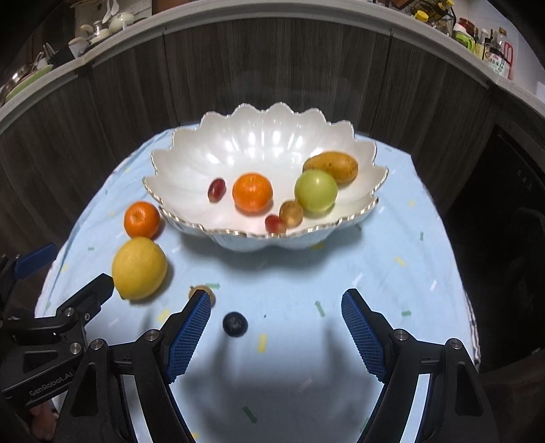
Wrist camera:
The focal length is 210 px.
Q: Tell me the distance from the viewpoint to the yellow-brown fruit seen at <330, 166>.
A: approx. 24.6 centimeters
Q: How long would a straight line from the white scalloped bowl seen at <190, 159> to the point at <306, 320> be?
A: approx. 25.9 centimeters
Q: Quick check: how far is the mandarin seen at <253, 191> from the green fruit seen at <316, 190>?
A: approx. 6.7 centimeters
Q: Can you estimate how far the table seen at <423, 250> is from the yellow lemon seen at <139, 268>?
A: approx. 30.5 centimeters
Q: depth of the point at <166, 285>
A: approx. 18.7 centimeters
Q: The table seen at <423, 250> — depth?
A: approx. 20.8 centimeters
